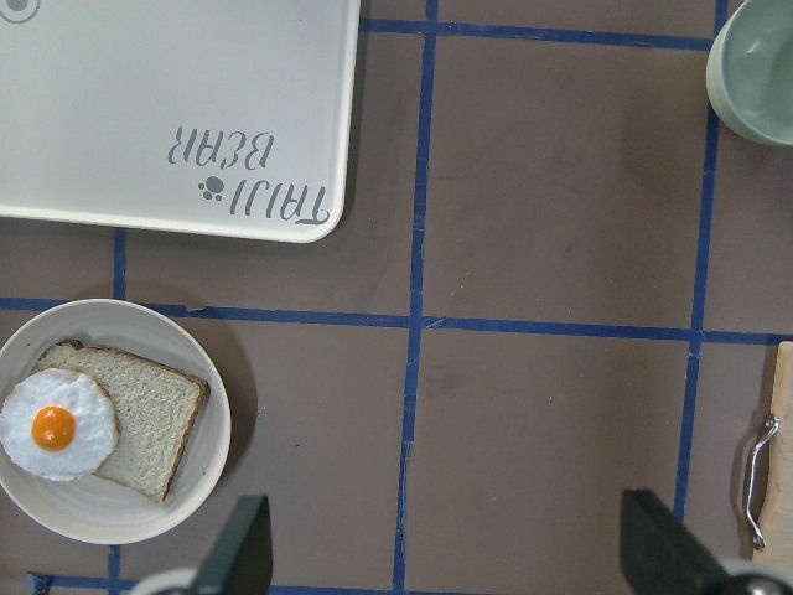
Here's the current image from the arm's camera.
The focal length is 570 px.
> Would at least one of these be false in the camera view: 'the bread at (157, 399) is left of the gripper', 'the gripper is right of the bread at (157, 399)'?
no
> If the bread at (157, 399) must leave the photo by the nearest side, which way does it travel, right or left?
left
